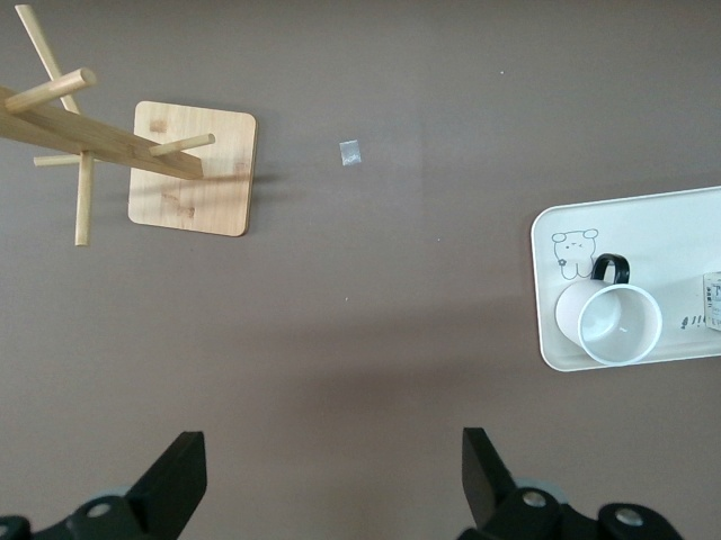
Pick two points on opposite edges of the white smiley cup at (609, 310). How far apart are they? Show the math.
Real size ≈ 12.2 cm
Opposite edges: (580, 281), (650, 351)
Size in pixels = √((650 − 580)² + (351 − 281)²) = 99 px
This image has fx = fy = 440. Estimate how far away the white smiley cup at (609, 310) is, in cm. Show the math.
Distance = focal length × real size ÷ size in pixels = 440 × 12.2 ÷ 99 = 54.2 cm
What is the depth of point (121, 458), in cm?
62.1
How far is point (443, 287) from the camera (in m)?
0.576
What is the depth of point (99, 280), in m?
0.595
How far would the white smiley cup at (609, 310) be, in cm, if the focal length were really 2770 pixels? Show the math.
Distance = focal length × real size ÷ size in pixels = 2770 × 12.2 ÷ 99 = 341.4 cm
